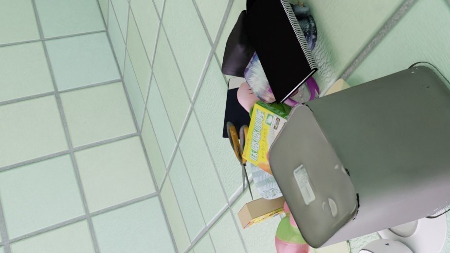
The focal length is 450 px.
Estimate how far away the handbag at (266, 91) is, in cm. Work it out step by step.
Edges: (246, 67), (318, 97)
Real size across the view: about 16.4 cm
Apparent size = sqrt((318 - 246)^2 + (97 - 67)^2) = 78 px
Depth = focal length * real size / apparent size = 450 * 16.4 / 78 = 94.6 cm
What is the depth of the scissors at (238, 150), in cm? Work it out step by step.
Edges: (247, 126), (252, 200)
Real size across the view: about 18.6 cm
Apparent size = sqrt((252 - 247)^2 + (200 - 126)^2) = 74 px
Depth = focal length * real size / apparent size = 450 * 18.6 / 74 = 113.1 cm
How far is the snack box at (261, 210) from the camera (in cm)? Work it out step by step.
Edges: (238, 218), (284, 200)
Real size across the view: about 12.2 cm
Apparent size = sqrt((284 - 238)^2 + (218 - 200)^2) = 49 px
Depth = focal length * real size / apparent size = 450 * 12.2 / 49 = 112.0 cm
